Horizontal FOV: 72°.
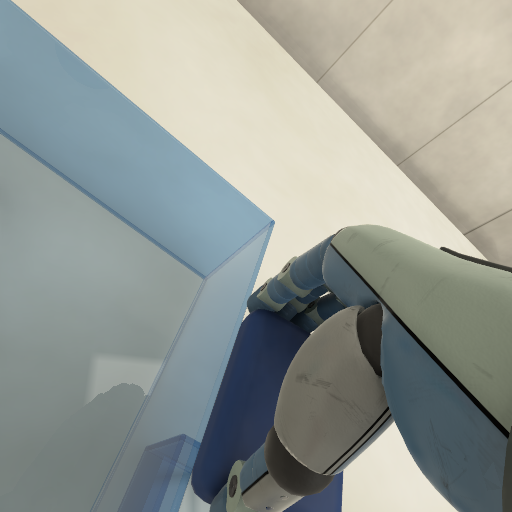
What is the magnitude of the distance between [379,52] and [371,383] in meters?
0.881

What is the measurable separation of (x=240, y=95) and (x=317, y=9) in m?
0.410

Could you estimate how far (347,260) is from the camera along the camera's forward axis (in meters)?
0.098

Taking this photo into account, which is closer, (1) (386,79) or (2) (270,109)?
(2) (270,109)

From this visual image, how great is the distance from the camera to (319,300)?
0.575 feet

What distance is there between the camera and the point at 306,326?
17.9 centimetres

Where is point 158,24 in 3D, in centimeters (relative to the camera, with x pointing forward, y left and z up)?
(45.8, 12.7, 30.1)

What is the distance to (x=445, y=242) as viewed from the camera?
2.590 ft

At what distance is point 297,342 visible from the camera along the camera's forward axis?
16.7 cm

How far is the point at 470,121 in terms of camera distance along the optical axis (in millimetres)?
819

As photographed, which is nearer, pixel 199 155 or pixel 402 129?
pixel 199 155

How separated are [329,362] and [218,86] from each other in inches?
18.89

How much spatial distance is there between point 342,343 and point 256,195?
13.49 inches

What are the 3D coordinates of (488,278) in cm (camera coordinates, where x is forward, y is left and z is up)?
(6.2, -4.1, -0.4)

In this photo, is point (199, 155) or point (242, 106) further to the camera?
point (242, 106)

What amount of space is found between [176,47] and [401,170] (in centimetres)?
68.2

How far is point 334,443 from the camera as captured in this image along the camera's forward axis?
0.077 meters

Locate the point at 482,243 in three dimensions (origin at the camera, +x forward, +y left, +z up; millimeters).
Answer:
(1017, -652, 36)

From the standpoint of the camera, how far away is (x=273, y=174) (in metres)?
0.454

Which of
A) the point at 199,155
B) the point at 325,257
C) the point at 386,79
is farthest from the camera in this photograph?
the point at 386,79

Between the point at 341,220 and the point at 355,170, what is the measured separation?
18.6 centimetres

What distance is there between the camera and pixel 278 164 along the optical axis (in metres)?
0.476

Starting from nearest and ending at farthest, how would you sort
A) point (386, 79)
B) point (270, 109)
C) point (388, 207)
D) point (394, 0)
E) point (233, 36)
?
point (270, 109), point (233, 36), point (388, 207), point (394, 0), point (386, 79)
